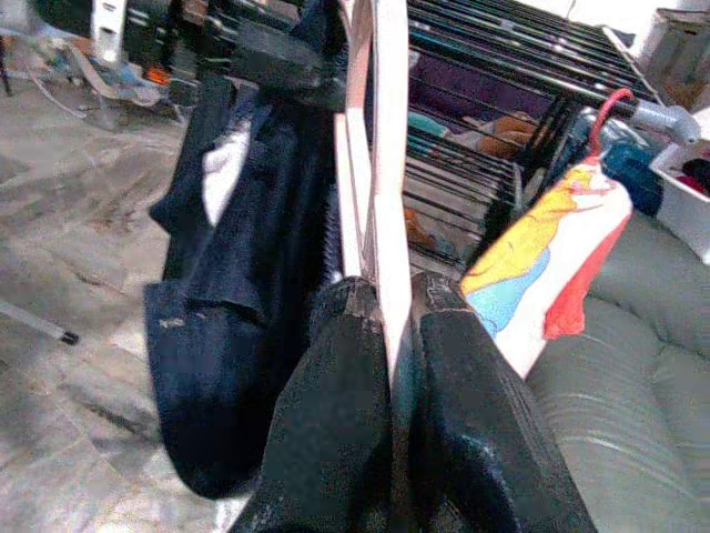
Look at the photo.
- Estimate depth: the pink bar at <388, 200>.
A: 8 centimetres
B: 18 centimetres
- A: 8 centimetres
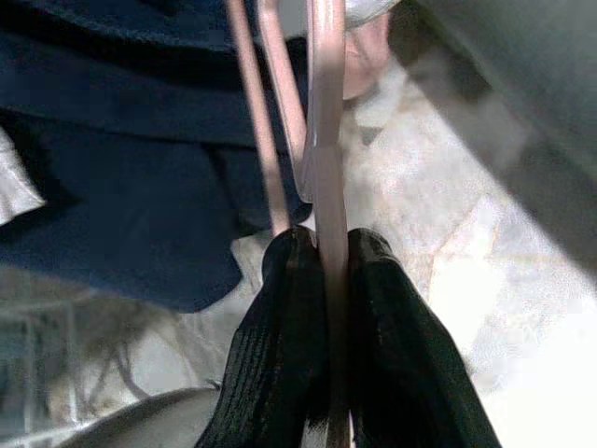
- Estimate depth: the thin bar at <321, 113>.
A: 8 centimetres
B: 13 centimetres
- A: 8 centimetres
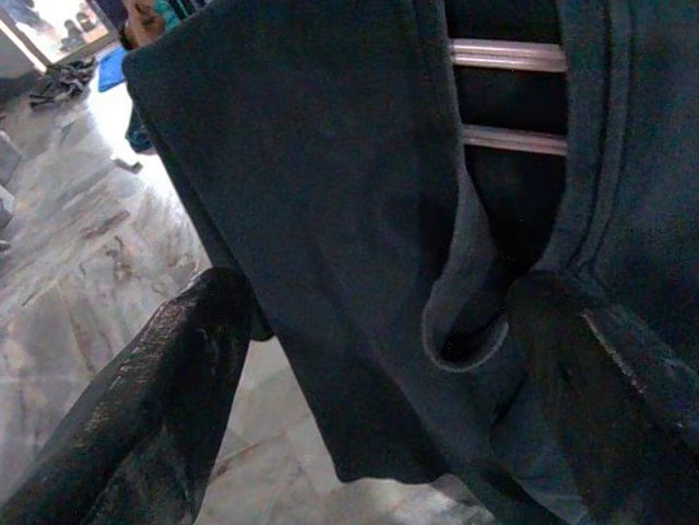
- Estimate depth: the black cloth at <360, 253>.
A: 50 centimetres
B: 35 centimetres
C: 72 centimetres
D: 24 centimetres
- D: 24 centimetres
